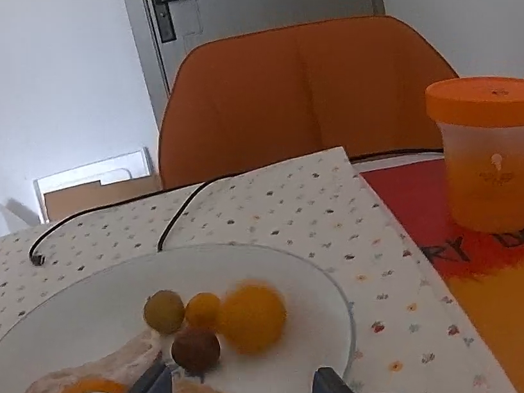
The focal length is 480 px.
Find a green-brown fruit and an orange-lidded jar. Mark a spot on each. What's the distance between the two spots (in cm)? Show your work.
Green-brown fruit: at (163, 311), depth ≈ 28.5 cm
Orange-lidded jar: at (490, 152), depth ≈ 29.9 cm
Difference in the image plane ≈ 24.7 cm
Depth difference = 29.9 − 28.5 = 1.4 cm
Straight-line distance = √(difference in the image plane² + depth difference²) = √(24.7² + 1.4²) = 24.7 cm
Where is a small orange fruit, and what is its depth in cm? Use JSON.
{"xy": [202, 309], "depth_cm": 27.4}
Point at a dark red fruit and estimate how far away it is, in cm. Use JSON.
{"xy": [195, 349], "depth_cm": 24.7}
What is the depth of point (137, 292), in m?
0.311
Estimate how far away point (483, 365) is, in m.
0.214
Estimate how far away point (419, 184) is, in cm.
43.8
